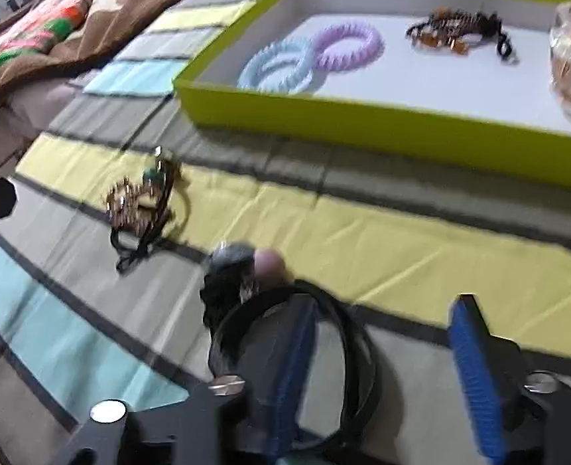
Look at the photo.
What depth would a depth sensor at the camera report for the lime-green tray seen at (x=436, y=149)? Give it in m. About 0.168 m from the camera.
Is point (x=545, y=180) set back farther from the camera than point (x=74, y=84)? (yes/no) No.
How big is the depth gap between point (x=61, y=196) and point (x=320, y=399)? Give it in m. Estimated 0.125 m.
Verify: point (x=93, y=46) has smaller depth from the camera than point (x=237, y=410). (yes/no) No.
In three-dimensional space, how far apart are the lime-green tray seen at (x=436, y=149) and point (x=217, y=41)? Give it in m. It's about 0.168 m.
